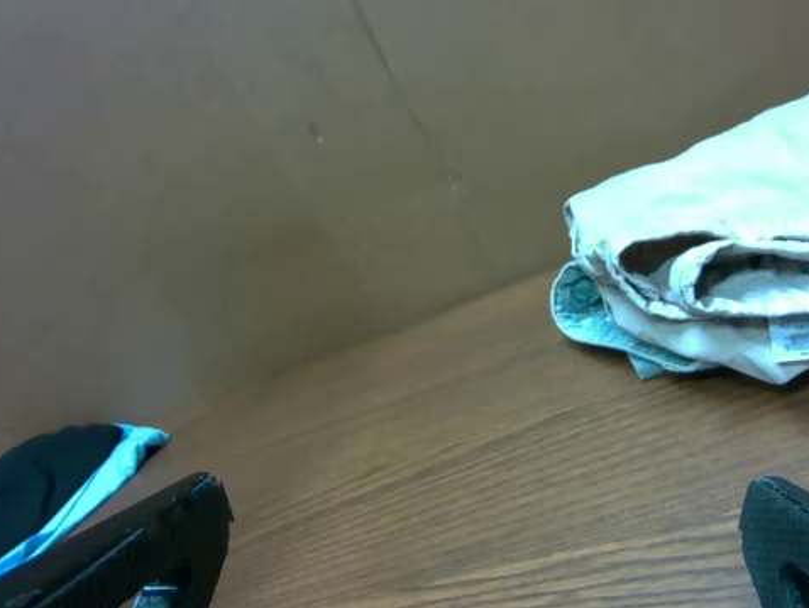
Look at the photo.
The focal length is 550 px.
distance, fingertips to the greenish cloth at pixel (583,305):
40 centimeters
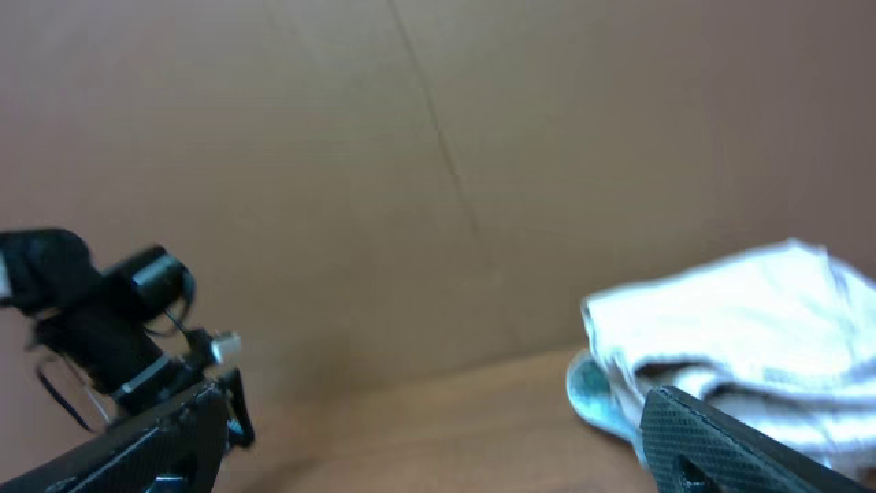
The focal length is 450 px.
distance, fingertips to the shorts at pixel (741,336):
41 centimeters
